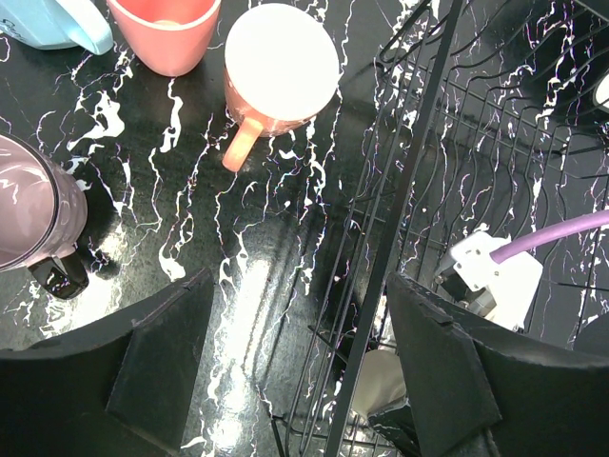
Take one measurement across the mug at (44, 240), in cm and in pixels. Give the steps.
Physical span: about 8.4 cm
Opposite edges: (44, 156), (44, 288)
Span in the image = 288 - 156 = 132 px
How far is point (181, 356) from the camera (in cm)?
11.0
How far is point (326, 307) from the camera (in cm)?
37.3
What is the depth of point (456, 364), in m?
0.085
